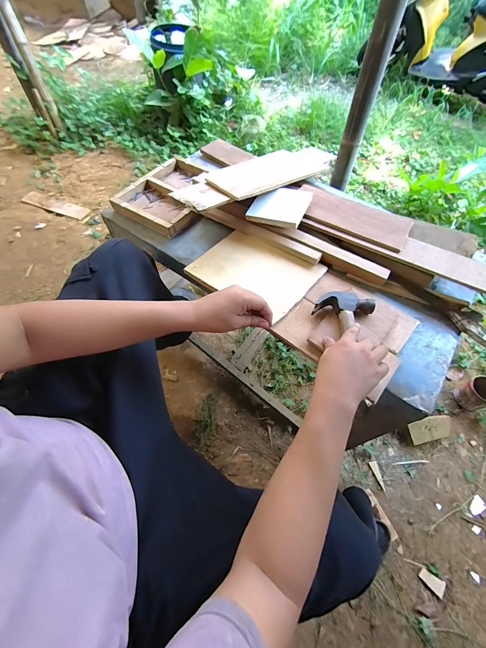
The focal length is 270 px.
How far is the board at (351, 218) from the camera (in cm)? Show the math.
Edge pixels: (302, 187), (412, 225)
Actual size: about 29.3 cm
Apparent size = sqrt((412 - 302)^2 + (225 - 187)^2) = 116 px
Distance = focal length * actual size / apparent size = 270 * 29.3 / 116 = 68.2 cm
